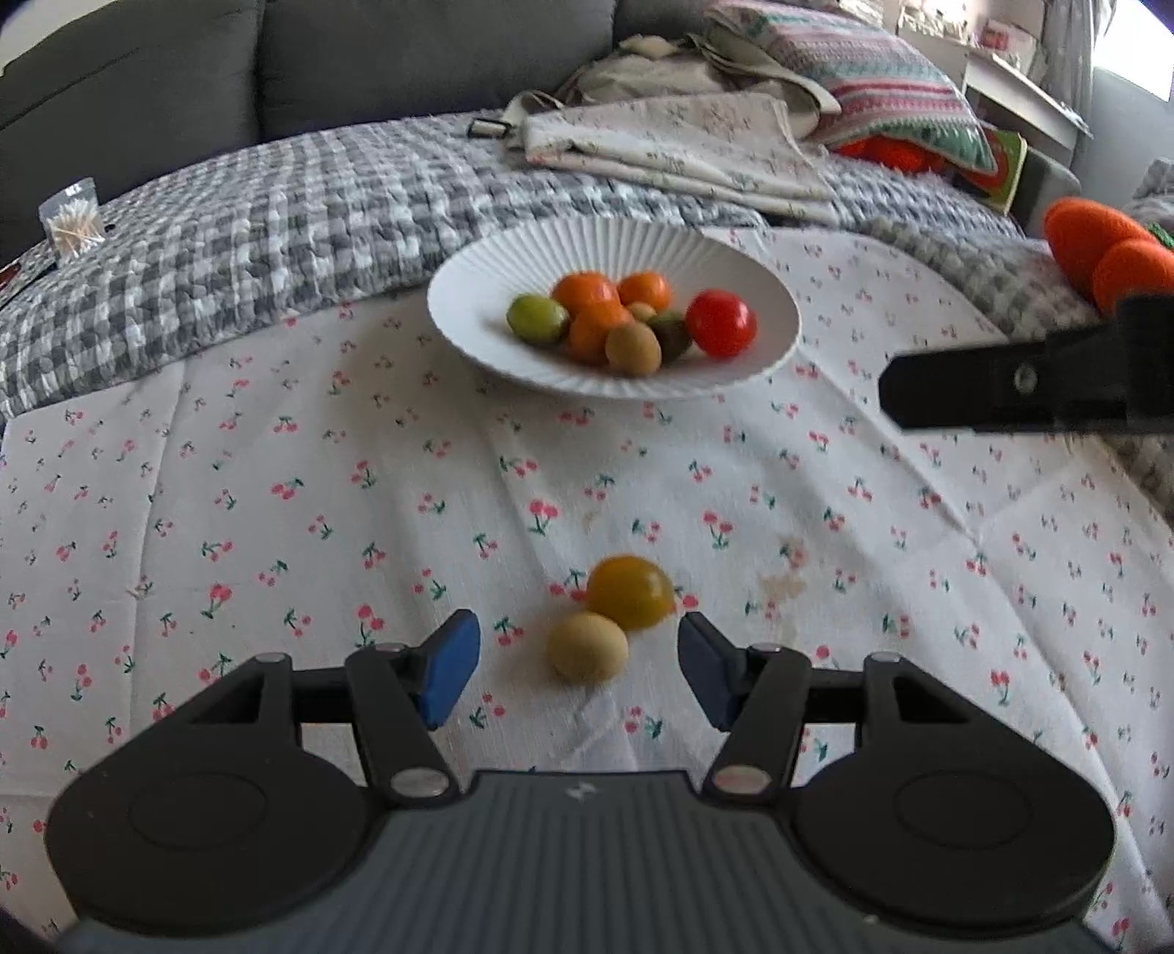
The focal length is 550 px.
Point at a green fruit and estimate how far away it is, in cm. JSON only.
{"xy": [536, 319], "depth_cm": 27.9}
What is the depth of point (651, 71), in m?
0.56
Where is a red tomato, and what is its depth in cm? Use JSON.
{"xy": [723, 326], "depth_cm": 26.0}
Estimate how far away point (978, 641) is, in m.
0.19
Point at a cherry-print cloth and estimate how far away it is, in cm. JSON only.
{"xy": [320, 485], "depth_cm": 24.3}
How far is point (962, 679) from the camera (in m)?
0.18
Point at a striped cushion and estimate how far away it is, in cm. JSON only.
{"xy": [890, 91], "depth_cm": 47.2}
